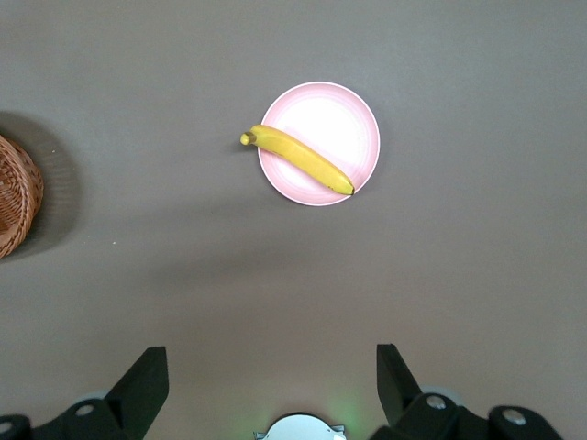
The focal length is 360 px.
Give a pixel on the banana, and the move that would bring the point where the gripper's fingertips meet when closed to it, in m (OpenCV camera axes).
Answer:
[301,159], offset (0.019, -0.158, 0.393)

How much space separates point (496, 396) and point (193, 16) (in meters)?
0.89

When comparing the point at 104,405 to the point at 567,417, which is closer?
the point at 104,405

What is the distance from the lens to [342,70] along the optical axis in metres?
0.56

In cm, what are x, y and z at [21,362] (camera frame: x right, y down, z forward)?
(-54.7, 28.2, 70.2)

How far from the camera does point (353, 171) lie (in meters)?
0.59

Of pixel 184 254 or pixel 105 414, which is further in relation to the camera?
pixel 184 254

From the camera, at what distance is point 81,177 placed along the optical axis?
0.61m

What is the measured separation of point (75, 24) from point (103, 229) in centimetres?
33.6

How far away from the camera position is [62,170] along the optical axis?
61.2 cm

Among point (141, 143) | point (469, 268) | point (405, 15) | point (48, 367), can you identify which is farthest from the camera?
point (48, 367)

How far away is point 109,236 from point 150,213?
9.2 centimetres

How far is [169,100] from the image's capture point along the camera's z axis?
22.87 inches

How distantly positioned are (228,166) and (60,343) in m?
0.49

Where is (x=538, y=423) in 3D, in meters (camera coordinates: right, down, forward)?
(0.064, 0.053, 0.092)

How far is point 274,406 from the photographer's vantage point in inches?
28.20

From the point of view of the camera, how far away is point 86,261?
0.65 metres

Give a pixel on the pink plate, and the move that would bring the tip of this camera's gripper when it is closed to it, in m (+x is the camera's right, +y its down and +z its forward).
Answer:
(344,120), offset (0.089, -0.223, 0.410)

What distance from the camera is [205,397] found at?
71.4cm
